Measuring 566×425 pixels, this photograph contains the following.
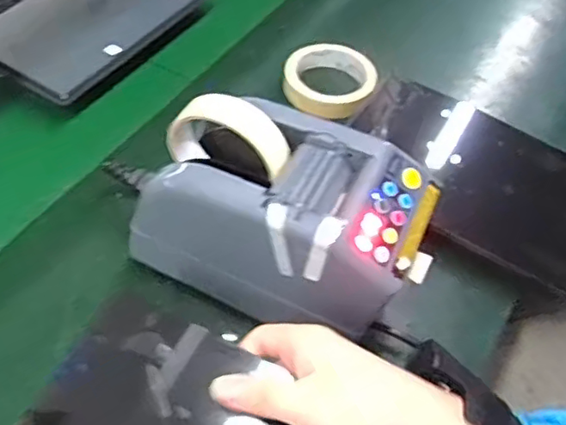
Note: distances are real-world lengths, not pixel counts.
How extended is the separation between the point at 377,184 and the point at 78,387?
23.1 cm

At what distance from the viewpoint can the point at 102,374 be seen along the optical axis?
1.221ft

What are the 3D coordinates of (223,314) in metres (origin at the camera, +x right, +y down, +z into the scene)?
(-0.048, 0.082, 0.492)

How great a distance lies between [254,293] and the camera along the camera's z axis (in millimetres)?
459

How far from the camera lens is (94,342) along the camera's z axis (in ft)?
1.243

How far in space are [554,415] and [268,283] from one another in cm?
20.1

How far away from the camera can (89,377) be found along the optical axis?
37.2 centimetres

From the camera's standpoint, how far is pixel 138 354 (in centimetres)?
37.7

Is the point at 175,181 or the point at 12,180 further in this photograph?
the point at 12,180

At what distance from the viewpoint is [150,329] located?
38.3cm

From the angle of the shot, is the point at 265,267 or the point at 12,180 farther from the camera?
the point at 12,180

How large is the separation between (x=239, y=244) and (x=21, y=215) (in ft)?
1.054

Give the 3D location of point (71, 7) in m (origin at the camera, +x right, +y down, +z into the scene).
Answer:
(-0.241, -0.234, 0.699)

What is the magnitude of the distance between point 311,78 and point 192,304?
329 mm

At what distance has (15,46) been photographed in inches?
25.01

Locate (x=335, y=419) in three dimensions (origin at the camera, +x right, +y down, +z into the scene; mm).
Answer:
(29, 115, 338)

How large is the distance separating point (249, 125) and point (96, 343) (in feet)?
0.570

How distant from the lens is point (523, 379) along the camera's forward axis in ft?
4.007

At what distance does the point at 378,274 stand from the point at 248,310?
0.129m

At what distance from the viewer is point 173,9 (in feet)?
2.238
